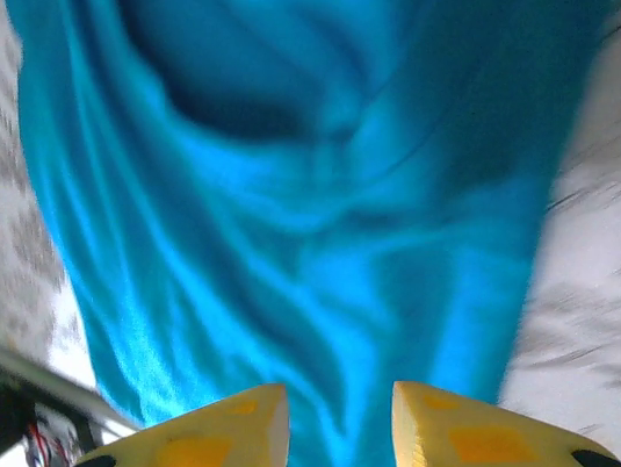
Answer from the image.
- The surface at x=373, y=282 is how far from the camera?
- Approx. 150 mm.
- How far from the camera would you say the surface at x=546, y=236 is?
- Approx. 132 mm.
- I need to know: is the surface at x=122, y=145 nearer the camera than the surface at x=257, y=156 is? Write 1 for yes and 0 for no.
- 0
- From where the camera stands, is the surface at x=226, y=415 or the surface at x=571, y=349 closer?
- The surface at x=226, y=415.
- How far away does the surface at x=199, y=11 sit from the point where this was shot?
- Approx. 150 mm.
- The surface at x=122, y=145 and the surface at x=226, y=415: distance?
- Approx. 133 mm.
